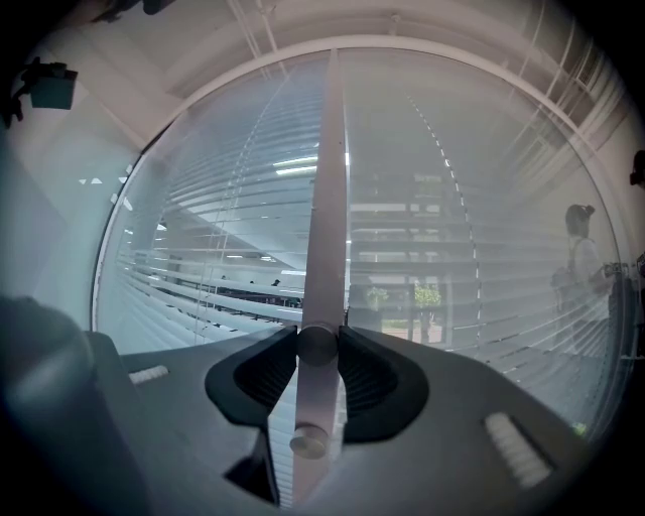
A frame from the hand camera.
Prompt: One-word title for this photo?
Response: Gripper

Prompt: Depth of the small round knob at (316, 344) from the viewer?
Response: Roughly 3.8 inches.

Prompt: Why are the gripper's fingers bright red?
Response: They aren't red; they're black.

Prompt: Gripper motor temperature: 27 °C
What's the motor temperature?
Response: 27 °C

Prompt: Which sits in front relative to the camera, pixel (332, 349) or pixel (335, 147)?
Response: Pixel (332, 349).

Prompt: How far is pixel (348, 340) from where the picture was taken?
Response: Roughly 3.3 inches.

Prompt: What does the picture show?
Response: A fisheye view of black gripper fingers on either side of a narrow vertical bar, with glass and horizontal blinds behind it.

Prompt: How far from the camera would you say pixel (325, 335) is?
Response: Roughly 3.8 inches.

